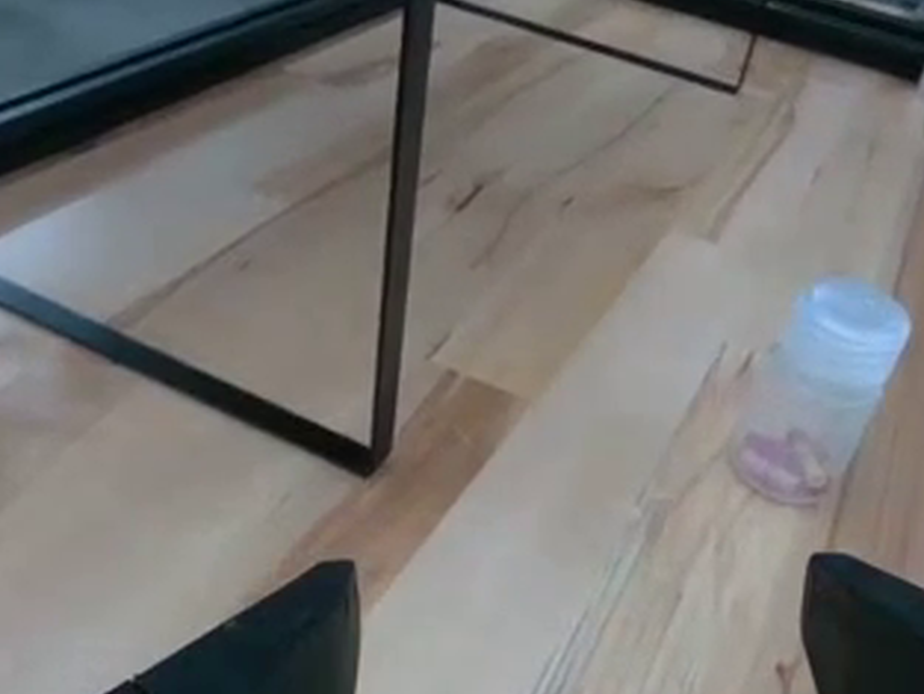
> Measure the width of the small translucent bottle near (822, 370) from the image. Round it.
Just about 3 cm.
